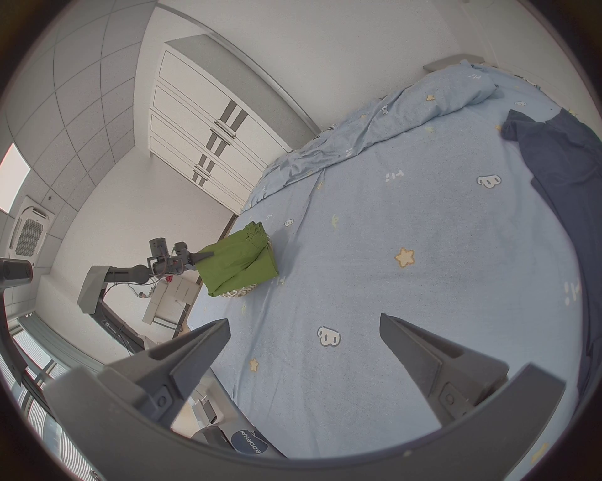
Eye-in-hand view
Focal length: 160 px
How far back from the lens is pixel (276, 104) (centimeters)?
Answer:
Somewhere near 120.1 centimeters.
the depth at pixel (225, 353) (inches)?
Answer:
The camera is 17.5 inches from pixel (225, 353).
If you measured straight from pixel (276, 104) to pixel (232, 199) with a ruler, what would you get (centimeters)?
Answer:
Estimated: 138.4 centimeters.
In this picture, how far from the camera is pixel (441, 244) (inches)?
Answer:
Looks like 8.6 inches.
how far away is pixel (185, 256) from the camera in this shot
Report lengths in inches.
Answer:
Close to 17.6 inches.
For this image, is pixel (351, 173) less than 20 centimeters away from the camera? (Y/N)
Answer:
N
